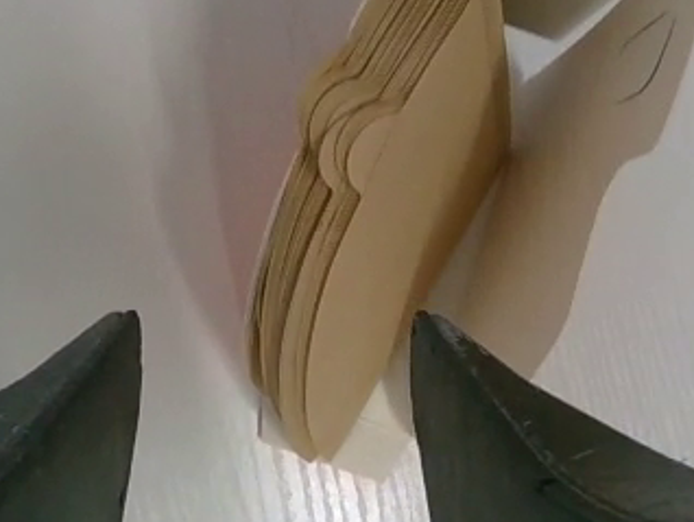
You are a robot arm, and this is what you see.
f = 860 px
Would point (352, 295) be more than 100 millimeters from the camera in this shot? Yes
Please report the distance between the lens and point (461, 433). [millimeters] 108 millimeters
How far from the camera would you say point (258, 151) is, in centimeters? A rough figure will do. 27 centimeters
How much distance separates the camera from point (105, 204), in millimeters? 259 millimeters
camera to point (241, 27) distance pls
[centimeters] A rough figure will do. 27 centimeters
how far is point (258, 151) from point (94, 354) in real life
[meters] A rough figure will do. 0.16 meters
